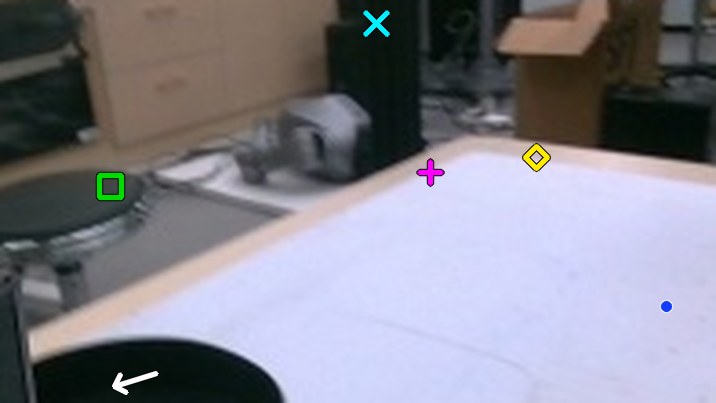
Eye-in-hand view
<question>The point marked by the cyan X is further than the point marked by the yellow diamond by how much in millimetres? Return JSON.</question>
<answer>{"result_mm": 787}</answer>
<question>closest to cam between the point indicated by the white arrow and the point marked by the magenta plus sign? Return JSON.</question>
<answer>{"result": "point indicated by the white arrow"}</answer>
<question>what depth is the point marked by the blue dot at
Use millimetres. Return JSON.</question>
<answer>{"result_mm": 450}</answer>
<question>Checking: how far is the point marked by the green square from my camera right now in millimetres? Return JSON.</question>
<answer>{"result_mm": 1350}</answer>
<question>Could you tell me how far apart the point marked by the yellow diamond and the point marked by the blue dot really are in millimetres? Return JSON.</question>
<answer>{"result_mm": 343}</answer>
